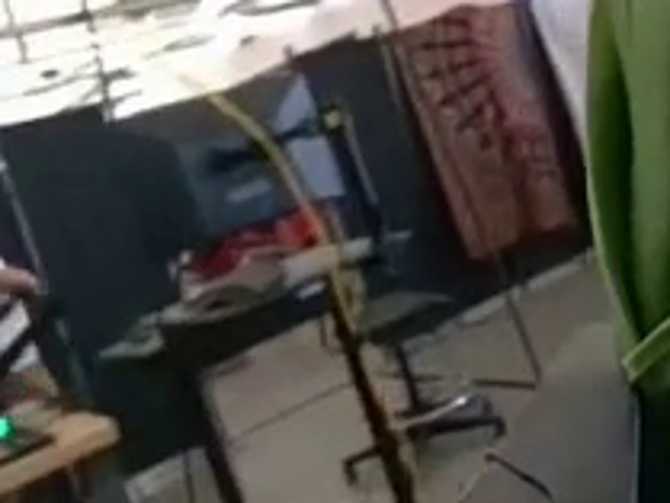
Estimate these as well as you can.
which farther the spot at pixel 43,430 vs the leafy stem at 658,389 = spot at pixel 43,430
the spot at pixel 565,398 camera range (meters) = 0.08
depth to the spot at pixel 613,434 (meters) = 0.07
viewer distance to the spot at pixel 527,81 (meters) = 5.87
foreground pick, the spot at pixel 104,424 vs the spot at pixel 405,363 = spot at pixel 104,424
